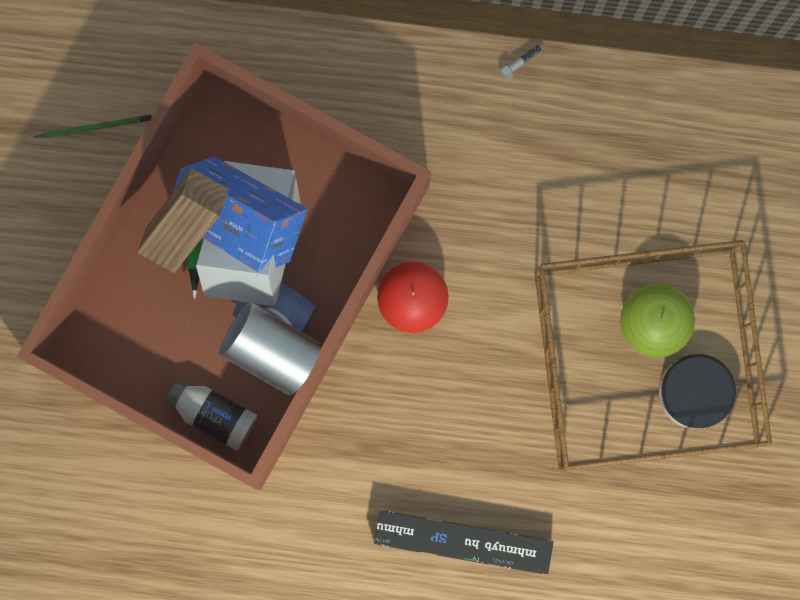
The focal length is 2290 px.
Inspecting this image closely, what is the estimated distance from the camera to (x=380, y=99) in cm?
266.5

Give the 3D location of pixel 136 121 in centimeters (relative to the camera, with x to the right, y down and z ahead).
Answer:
(-30.5, -20.7, 265.6)

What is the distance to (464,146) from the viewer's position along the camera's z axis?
8.730 feet

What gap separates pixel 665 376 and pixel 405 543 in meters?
0.351

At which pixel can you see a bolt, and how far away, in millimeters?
[518,62], 2657 millimeters

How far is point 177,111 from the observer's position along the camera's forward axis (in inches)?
102.43

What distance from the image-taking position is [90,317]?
2639mm

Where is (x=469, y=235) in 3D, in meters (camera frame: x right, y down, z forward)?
(0.080, -0.075, 2.652)

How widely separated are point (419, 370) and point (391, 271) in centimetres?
12.6

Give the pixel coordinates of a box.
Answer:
(464, 542)

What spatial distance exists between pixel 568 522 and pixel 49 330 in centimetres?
62.7

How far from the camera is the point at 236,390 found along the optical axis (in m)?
2.632

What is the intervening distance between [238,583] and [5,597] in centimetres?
26.6

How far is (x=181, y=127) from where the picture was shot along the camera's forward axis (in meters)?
2.659

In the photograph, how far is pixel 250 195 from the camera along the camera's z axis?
251.2 cm

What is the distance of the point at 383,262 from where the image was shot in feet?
8.456
